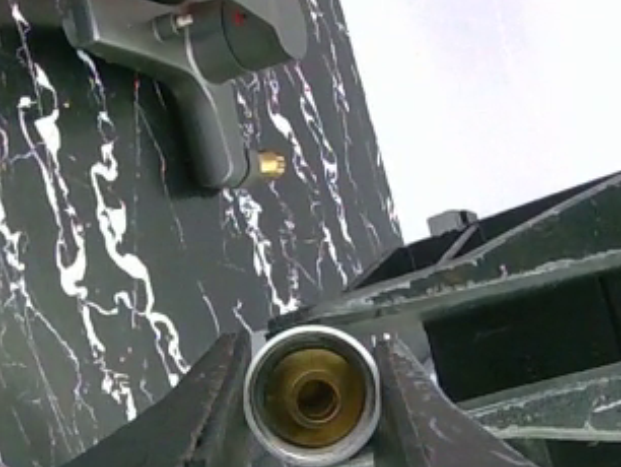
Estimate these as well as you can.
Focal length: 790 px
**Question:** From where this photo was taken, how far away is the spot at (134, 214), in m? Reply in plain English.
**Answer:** The z-distance from the camera to the spot at (134, 214) is 0.459 m.

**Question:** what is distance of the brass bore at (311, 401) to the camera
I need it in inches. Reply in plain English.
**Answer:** The camera sees the brass bore at (311, 401) at a depth of 5.2 in.

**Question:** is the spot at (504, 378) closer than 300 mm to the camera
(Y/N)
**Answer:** Y.

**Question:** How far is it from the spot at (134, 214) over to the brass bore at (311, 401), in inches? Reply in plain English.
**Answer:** Taking depth into account, the spot at (134, 214) and the brass bore at (311, 401) are 13.6 in apart.

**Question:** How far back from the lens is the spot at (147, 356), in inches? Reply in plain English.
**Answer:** The distance between the lens and the spot at (147, 356) is 17.5 in.

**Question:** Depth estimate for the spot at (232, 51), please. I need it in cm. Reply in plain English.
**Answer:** The spot at (232, 51) lies at roughly 47.1 cm from the camera.

